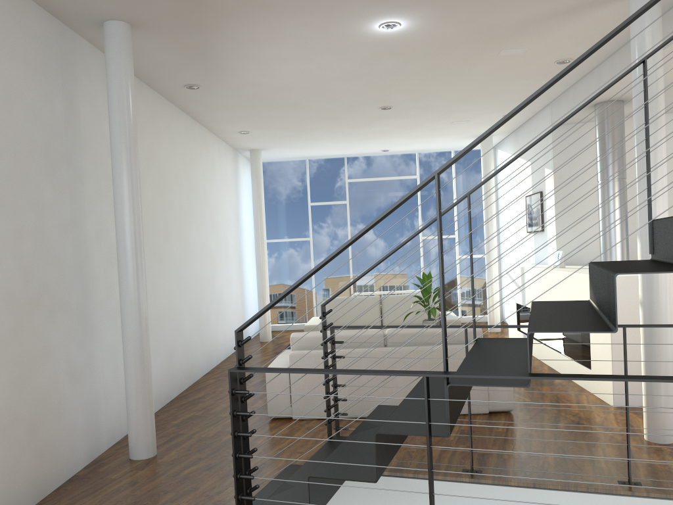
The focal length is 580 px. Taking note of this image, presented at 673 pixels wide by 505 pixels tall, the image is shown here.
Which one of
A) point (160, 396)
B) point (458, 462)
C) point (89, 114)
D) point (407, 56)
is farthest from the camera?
point (160, 396)

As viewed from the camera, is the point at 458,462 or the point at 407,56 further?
the point at 407,56

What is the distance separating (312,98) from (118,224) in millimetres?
2374

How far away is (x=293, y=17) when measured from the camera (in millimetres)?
3232

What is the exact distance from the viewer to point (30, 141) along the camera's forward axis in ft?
9.16

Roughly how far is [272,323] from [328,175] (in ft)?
7.38

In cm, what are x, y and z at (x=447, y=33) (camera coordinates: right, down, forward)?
(68, -145, 360)

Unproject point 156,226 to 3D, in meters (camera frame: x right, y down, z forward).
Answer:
(-1.36, -0.31, 4.41)

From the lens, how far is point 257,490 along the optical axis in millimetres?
2721

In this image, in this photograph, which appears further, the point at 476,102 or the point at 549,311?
the point at 476,102

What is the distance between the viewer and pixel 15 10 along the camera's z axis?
2.72 metres

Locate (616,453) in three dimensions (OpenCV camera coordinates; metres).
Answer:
(1.43, 0.94, 2.96)

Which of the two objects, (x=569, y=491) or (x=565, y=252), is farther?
(x=565, y=252)

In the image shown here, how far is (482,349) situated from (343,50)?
2.33m

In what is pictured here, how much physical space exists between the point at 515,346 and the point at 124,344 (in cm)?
207

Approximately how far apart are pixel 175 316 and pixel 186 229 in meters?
0.84

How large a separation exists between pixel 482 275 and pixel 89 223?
598 cm

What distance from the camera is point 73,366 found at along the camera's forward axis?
3.09m

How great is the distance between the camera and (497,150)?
7.93m

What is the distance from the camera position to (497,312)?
7.15 metres

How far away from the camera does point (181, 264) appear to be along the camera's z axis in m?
4.93

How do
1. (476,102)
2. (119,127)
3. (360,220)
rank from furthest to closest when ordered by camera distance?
(360,220) → (476,102) → (119,127)

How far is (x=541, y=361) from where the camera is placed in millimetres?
5273
